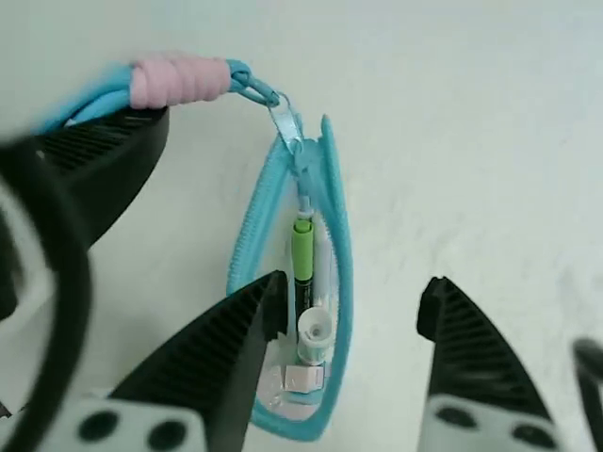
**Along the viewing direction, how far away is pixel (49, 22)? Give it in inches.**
19.4 in

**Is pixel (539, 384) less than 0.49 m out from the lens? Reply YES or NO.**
YES

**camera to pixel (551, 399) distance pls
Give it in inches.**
11.9 in

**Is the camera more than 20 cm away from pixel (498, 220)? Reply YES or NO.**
YES

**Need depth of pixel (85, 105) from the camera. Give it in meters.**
0.136 m

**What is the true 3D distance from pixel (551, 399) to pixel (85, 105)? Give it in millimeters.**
337 mm

